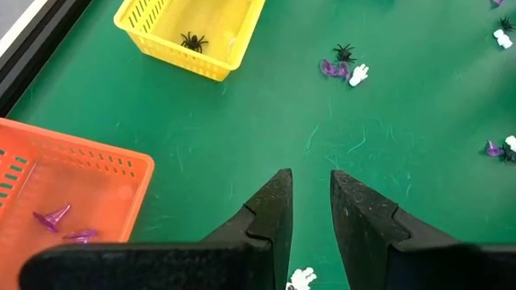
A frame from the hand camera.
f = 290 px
the orange basket at <59, 169> left or right of hand: left
the black spider at <344, 55> lateral offset from jaws: 7 centimeters right
Aim at the black spider at <344, 55> image vertical direction: up
